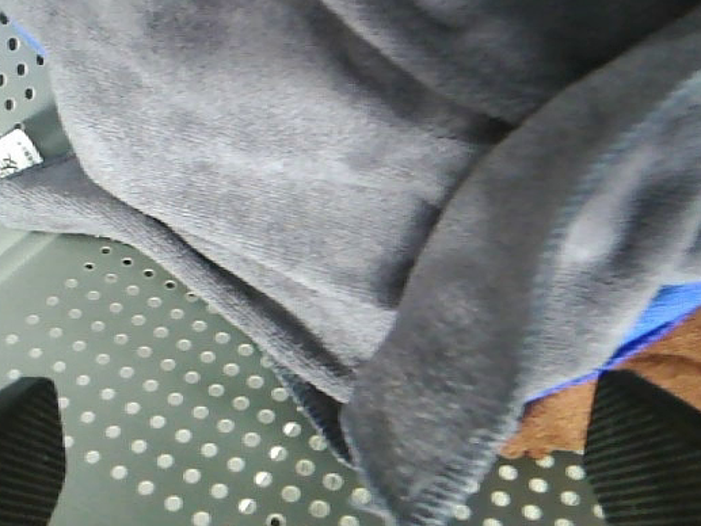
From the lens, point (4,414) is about 99 mm away.
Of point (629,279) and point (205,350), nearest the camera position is point (629,279).
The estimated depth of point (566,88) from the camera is 145 mm.
